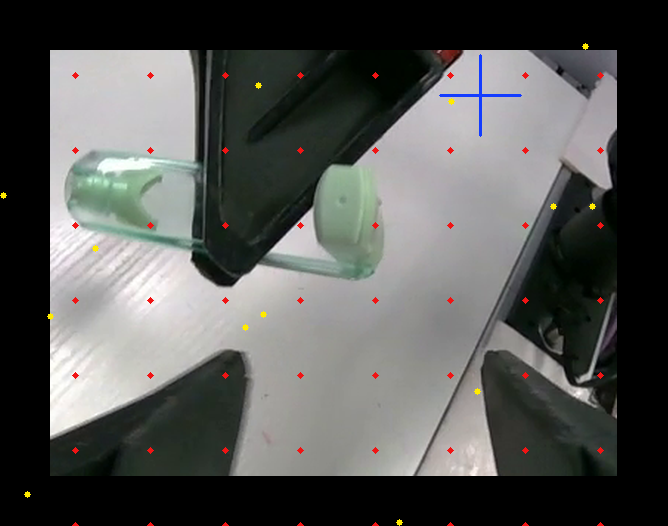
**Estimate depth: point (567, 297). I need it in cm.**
42.0

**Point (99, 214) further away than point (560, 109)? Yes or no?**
No.

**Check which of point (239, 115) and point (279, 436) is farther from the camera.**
point (279, 436)

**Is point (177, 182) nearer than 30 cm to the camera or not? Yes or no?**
Yes.

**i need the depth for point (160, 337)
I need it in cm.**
30.2

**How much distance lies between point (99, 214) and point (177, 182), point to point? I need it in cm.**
2.1

